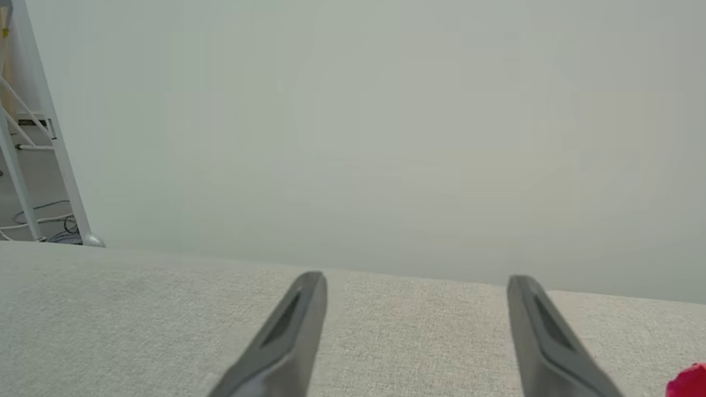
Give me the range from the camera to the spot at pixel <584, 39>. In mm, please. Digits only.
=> 536
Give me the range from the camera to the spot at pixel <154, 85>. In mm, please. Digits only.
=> 744
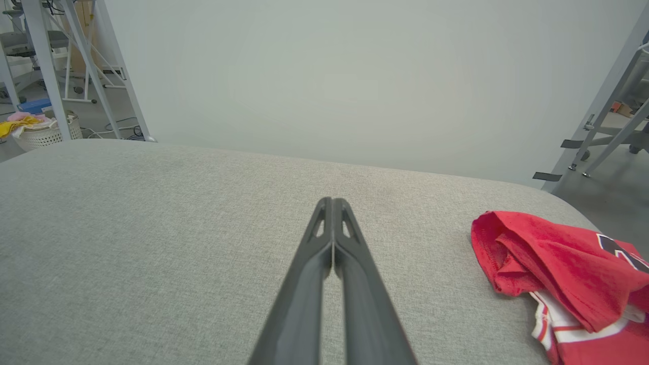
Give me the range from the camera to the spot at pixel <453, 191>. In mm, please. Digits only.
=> 405
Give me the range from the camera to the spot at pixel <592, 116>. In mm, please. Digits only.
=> 516
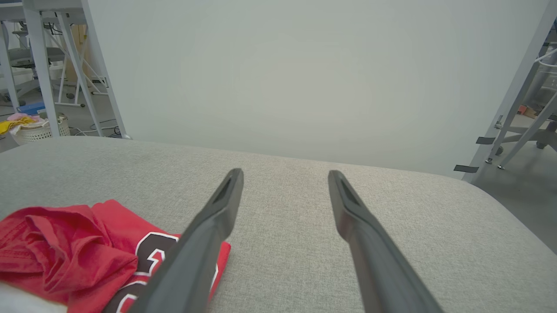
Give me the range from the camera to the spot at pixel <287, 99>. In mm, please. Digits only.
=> 624
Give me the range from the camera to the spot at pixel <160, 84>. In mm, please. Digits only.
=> 693
